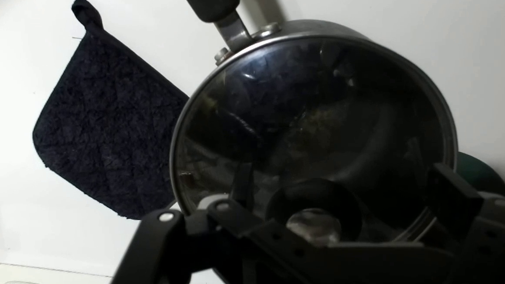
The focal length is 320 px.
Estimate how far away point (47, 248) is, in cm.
40.0
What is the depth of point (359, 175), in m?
0.34
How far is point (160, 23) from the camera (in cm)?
28.9
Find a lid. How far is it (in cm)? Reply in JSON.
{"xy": [319, 109], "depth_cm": 32.3}
